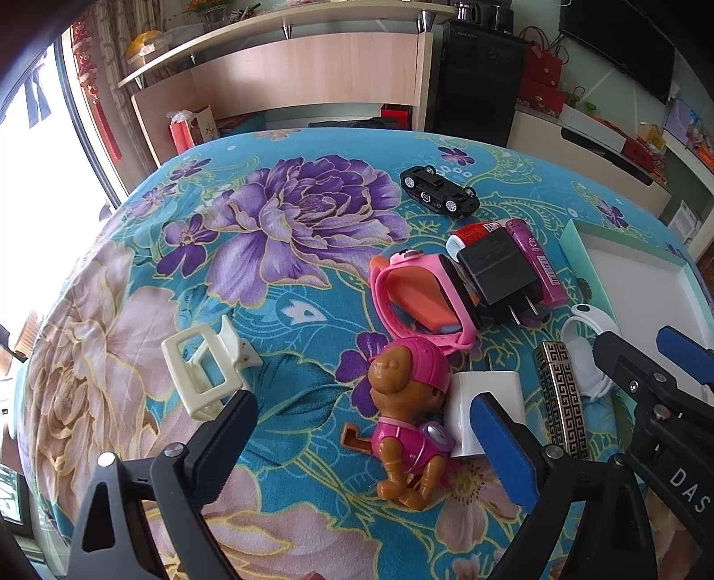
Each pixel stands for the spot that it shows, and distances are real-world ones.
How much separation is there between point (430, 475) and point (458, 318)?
7.8 cm

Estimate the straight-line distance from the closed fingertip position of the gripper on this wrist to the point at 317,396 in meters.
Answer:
0.028

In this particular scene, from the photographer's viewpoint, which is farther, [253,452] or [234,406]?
[253,452]

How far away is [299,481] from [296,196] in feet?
0.778

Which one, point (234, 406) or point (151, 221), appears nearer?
point (234, 406)

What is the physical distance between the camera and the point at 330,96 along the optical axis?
1029 mm

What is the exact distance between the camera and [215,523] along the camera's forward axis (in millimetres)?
100

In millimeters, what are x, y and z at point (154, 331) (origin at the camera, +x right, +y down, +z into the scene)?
(-157, 12, 164)

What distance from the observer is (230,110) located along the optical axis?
1.077 m

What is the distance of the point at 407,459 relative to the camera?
0.105m

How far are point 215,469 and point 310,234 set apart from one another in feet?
0.604

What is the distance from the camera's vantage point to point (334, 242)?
0.207m

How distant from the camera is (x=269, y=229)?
215 mm

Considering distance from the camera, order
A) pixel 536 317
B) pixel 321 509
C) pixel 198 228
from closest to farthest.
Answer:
pixel 321 509
pixel 536 317
pixel 198 228

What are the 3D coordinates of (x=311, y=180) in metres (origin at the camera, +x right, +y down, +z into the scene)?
(-0.052, -0.138, 0.256)

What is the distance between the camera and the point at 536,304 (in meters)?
0.160

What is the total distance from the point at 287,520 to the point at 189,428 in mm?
78

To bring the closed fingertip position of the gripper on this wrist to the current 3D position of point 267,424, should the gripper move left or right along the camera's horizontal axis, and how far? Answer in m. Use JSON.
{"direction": "left", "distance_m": 0.051}

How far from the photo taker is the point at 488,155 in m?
0.285

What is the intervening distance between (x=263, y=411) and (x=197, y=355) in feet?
0.195

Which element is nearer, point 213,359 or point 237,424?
point 237,424

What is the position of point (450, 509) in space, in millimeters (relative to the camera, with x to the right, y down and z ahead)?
(45, 99, 108)

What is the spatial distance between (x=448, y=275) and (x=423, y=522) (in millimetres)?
126

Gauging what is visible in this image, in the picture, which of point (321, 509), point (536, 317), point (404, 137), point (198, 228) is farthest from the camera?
point (404, 137)

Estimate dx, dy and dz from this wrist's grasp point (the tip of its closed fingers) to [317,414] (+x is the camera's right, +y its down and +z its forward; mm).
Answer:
(-23, 18, 6)

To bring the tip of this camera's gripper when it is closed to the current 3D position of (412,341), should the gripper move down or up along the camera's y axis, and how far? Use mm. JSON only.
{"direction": "up", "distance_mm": 23}

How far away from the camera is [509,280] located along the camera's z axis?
145 mm
